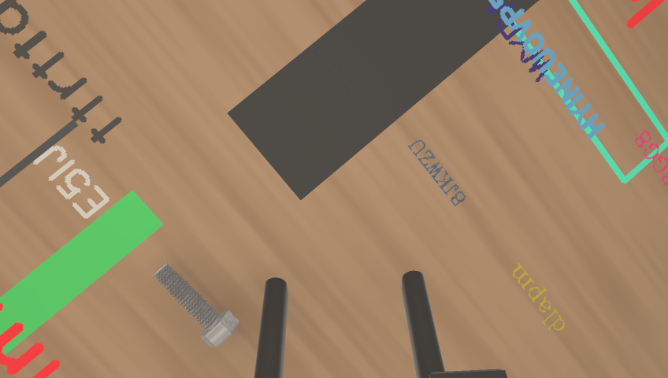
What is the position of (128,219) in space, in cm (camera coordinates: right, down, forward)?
(-5.7, 0.9, 13.7)

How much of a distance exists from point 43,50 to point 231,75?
5.0 centimetres

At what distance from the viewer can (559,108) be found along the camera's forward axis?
153 mm

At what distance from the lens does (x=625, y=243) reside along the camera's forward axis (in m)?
0.160

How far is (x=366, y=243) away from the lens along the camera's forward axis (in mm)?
147

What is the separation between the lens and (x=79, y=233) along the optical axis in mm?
135

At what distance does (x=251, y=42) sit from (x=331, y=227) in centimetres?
5.8

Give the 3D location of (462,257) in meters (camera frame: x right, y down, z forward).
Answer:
(0.040, 0.021, 0.152)

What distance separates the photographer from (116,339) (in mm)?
138

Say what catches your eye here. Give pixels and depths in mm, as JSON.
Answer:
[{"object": "bolt", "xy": [198, 307], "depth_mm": 135}]

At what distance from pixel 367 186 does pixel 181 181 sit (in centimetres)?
5.4

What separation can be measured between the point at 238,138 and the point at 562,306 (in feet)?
0.380

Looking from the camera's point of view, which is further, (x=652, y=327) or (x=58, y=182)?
(x=652, y=327)

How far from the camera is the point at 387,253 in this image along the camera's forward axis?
5.83 inches

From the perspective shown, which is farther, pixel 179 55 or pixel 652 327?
pixel 652 327

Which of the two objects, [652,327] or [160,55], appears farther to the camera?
[652,327]

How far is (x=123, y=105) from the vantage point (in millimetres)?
134

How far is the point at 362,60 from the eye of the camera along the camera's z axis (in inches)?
5.64
